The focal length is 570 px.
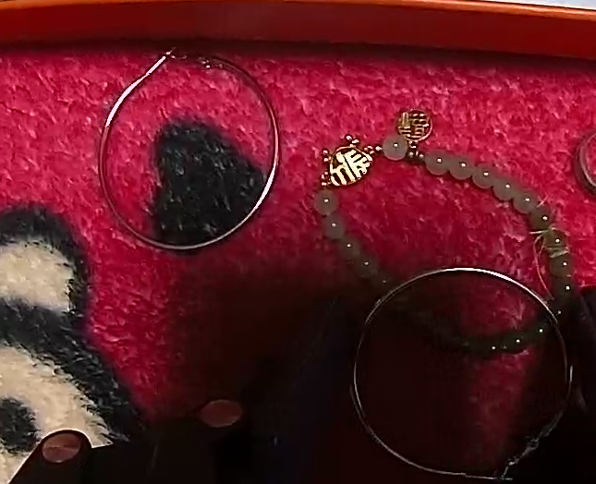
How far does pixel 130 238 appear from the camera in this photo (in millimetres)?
140

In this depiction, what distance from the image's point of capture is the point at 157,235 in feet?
0.456

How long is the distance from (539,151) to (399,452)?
0.078m

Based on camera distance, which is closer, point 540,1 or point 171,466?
point 171,466

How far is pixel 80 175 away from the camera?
0.475ft

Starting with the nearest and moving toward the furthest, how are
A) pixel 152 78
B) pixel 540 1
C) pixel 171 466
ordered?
1. pixel 171 466
2. pixel 540 1
3. pixel 152 78

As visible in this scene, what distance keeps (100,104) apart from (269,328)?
0.074 m

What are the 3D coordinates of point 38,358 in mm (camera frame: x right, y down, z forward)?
(-73, 33, 143)

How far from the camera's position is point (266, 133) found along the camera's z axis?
137 millimetres

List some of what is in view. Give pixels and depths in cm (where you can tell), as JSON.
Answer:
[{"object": "wire hoop", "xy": [189, 151]}, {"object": "silver bangle", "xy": [462, 372]}, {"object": "orange tray", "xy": [314, 18], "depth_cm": 11.5}]

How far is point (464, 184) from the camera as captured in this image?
12.6 cm

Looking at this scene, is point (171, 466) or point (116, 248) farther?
point (116, 248)

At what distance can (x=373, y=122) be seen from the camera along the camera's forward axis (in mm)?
132

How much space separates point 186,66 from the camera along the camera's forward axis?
14.2 cm

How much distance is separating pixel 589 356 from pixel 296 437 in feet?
0.185

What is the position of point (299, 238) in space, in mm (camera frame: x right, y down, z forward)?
(0, -1, 133)

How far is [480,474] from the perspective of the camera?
120 millimetres

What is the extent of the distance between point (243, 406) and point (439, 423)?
54 millimetres
